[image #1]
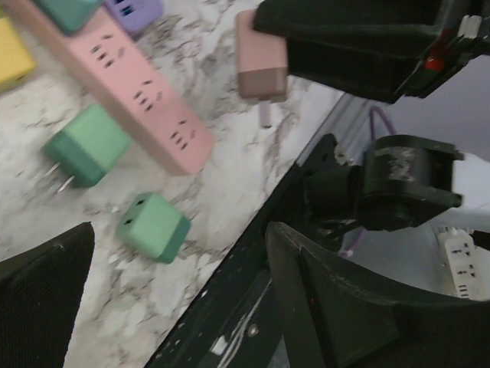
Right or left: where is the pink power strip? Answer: Left.
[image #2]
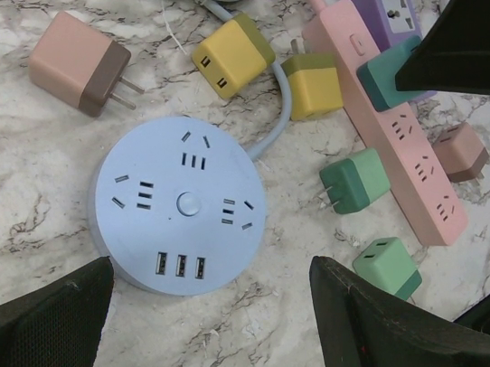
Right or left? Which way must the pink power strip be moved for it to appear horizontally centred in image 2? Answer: Left.
